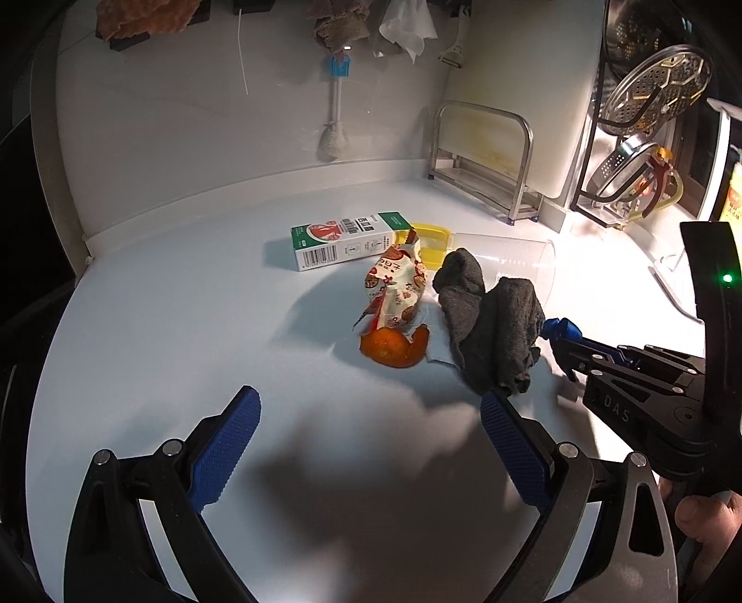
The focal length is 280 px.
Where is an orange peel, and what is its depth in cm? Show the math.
Pixel: (392, 346)
Endpoints: (360, 350), (427, 345)
Apparent span = √((427 - 360)² + (350 - 345)²) = 67 px
True span ≈ 4.6 cm
Distance = focal length · true span / apparent span = 280 · 4.6 / 67 = 19.2 cm
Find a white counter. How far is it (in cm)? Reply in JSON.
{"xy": [163, 325], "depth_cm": 21.2}
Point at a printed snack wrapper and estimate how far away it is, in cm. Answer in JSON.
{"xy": [397, 290], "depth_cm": 17.8}
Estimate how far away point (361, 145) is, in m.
0.439
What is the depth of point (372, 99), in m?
0.386
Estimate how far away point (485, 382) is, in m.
0.165
